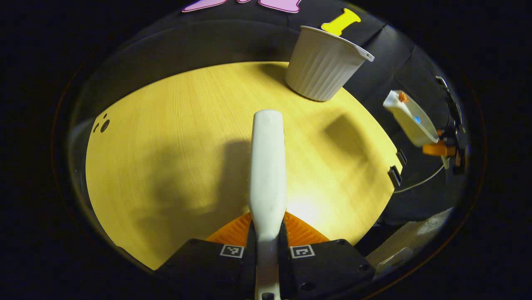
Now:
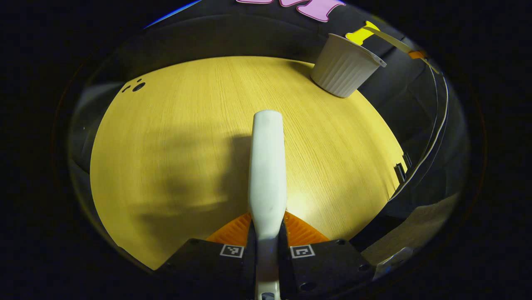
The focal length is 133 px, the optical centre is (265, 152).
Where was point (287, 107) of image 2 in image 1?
hidden
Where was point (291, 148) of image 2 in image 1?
hidden
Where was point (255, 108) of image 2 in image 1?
[223, 138]
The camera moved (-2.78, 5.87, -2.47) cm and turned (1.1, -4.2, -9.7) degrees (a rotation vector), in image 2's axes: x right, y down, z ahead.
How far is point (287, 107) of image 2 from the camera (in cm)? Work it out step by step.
Same point in image 1: hidden, so can't triangulate
Estimated depth: about 24.4 cm
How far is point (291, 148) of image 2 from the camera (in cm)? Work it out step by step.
Same point in image 1: hidden, so can't triangulate
Estimated depth: about 20.7 cm
